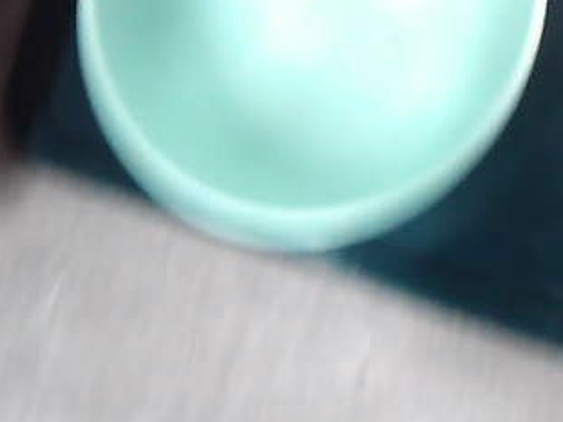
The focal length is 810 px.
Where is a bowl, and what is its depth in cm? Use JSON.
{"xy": [312, 31], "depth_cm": 25.4}
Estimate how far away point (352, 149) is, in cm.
24.7
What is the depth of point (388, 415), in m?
0.255
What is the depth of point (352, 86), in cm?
25.2
